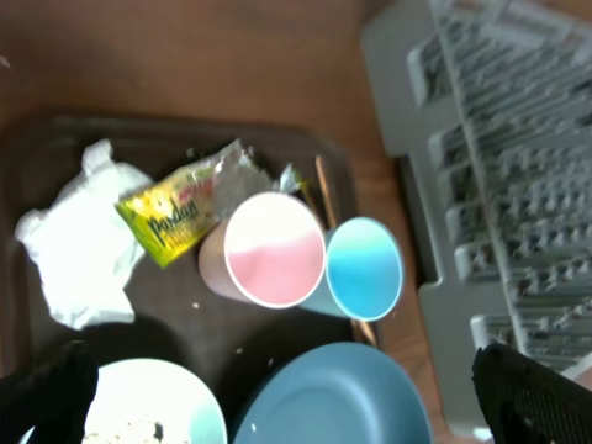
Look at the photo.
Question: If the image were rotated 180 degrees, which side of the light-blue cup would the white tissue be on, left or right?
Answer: right

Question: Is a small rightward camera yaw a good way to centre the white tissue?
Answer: no

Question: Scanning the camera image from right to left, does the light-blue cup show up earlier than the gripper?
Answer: yes

